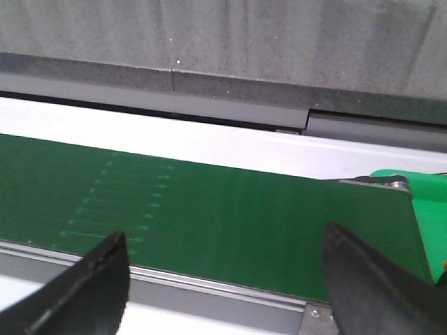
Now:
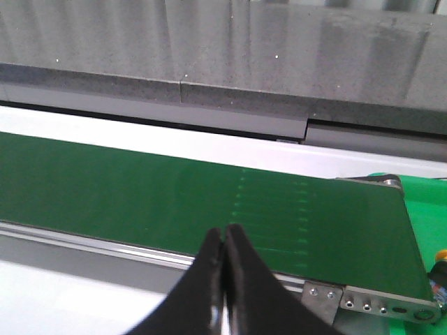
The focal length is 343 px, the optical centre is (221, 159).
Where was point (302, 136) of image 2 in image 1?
[303, 126]
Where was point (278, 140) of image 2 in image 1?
[277, 131]
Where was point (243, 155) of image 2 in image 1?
[240, 149]
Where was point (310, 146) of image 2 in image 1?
[312, 137]
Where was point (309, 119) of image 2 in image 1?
[310, 109]
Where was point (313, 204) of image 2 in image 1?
[316, 212]
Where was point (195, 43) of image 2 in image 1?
[188, 22]
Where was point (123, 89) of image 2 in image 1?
[111, 77]
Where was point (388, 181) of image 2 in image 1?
[396, 184]
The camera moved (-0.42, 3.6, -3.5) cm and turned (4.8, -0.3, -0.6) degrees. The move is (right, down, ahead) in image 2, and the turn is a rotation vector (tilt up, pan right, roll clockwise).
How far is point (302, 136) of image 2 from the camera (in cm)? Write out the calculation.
Match in image 1: (303, 126)
Lens distortion: small
Without the rotation = (303, 126) rotated by (-4.8, 0.3, 0.6) degrees = (305, 156)
Disparity in y = 156 - 136 = 20 px
Pixels from centre = 156 - 159 = -3 px
Depth = (focal length * move down - pixels from centre * move ahead) / disparity = (343 * 3.6 - (-3) * (-3.5)) / 20 = (1234.8 - 10.5) / 20 = 1224.3 / 20 = 61.2 cm
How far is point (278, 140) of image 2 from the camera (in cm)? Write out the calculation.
Match in image 1: (277, 131)
Lens distortion: small
Without the rotation = (277, 131) rotated by (-4.8, 0.3, 0.6) degrees = (279, 160)
Disparity in y = 160 - 140 = 20 px
Pixels from centre = 160 - 159 = 1 px
Depth = (focal length * move down - pixels from centre * move ahead) / disparity = (343 * 3.6 - 1 * (-3.5)) / 20 = (1234.8 - (-3.5)) / 20 = 1238.3 / 20 = 61.9 cm
